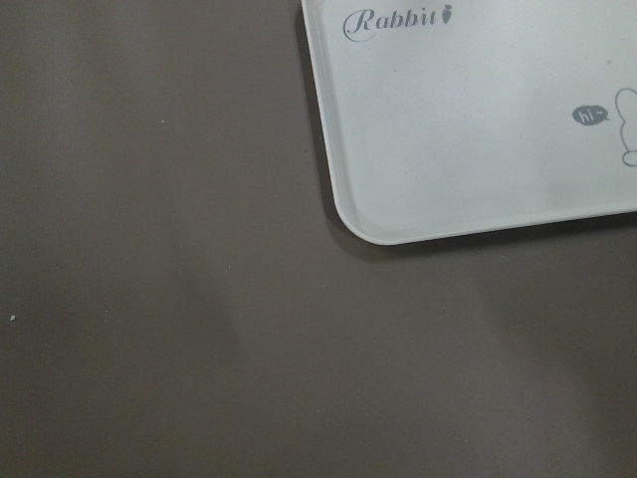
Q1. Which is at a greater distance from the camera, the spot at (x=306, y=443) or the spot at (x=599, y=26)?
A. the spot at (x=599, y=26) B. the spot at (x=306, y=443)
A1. A.

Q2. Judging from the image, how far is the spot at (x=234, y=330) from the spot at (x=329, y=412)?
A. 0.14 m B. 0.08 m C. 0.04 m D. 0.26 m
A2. B.

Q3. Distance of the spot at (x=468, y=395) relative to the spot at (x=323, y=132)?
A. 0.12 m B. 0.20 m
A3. B.

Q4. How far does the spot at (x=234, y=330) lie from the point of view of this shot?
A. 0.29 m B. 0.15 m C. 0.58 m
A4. A.

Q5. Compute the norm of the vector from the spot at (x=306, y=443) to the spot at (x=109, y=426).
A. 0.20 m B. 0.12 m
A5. B.

